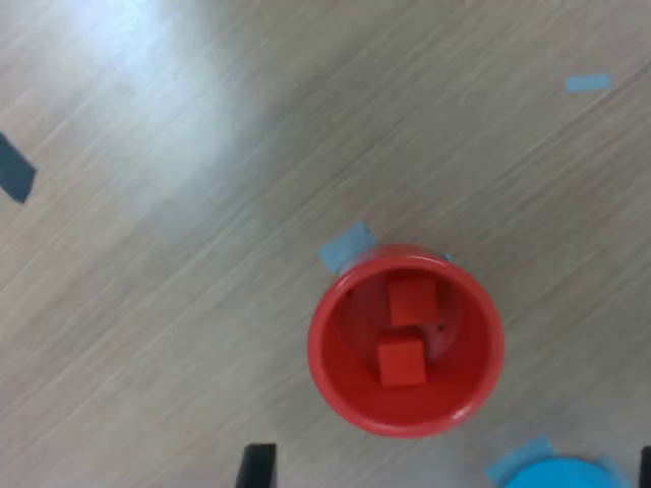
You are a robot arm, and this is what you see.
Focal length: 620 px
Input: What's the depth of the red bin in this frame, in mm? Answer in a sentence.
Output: It's about 336 mm away.
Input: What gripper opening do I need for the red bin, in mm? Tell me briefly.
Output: 94 mm or so.
